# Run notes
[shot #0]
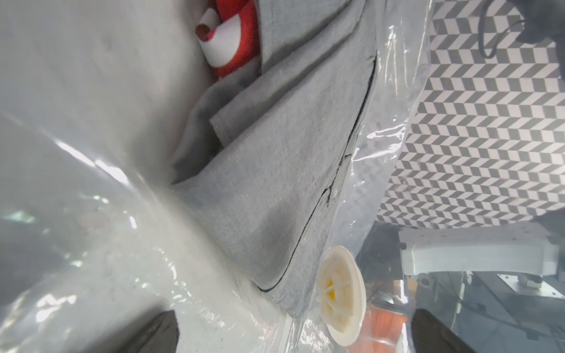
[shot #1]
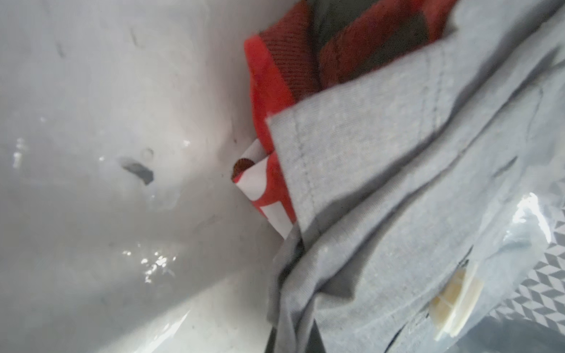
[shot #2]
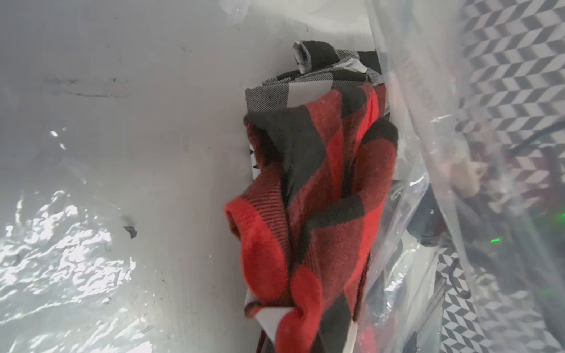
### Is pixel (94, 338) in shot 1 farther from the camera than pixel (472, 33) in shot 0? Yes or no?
No

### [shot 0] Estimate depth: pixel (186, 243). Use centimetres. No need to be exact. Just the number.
9

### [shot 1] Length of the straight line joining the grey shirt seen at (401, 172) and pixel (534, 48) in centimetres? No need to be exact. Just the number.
5

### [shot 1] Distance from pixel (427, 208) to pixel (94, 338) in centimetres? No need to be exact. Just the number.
12

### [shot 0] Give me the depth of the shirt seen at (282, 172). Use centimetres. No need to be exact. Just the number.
10

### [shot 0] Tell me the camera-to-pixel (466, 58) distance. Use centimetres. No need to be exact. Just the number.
39

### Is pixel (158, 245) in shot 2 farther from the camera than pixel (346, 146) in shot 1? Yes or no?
Yes

